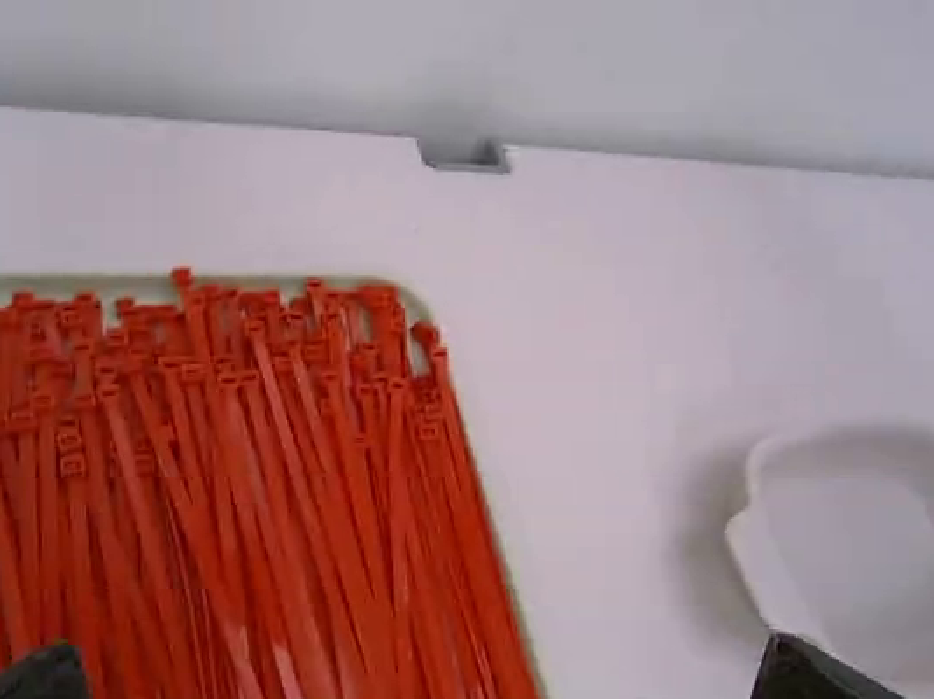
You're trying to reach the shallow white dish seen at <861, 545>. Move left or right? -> right
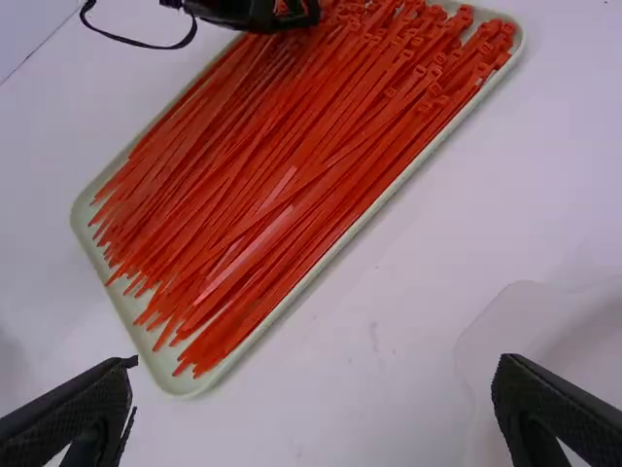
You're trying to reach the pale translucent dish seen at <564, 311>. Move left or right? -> right
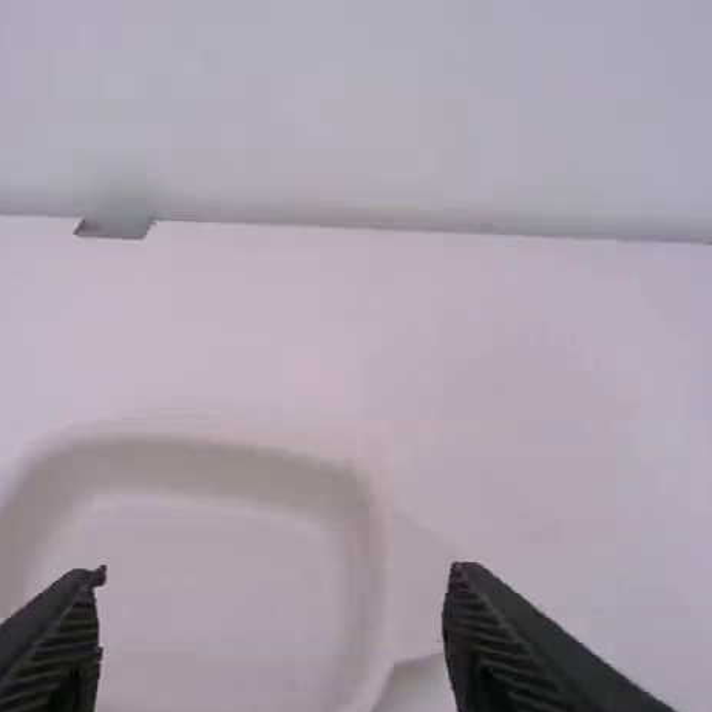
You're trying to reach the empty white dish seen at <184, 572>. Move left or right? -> left
